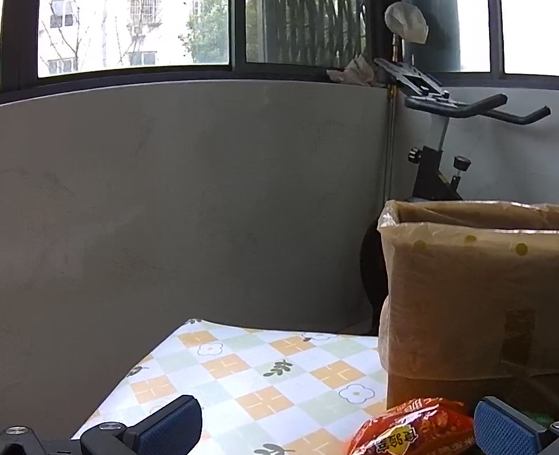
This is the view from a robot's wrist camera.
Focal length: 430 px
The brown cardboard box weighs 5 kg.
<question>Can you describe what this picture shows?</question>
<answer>A table with a patterned cover holds a shiny red packet and a large brown box, with gripper fingers at the bottom edge and an exercise bike near the windows behind.</answer>
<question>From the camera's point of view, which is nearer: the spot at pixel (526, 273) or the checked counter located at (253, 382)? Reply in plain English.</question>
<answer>Comparing how far the spot at pixel (526, 273) and the checked counter located at (253, 382) are from the camera, the nearer is the spot at pixel (526, 273).</answer>
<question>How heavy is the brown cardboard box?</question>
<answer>The brown cardboard box weighs 5 kg.</answer>
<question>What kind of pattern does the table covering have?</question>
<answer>It has a checked pattern of pale and orange squares with flower outlines and leafy sprigs.</answer>
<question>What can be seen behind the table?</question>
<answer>There is a plain grey wall with windows above it, and an exercise bike stands in the corner.</answer>
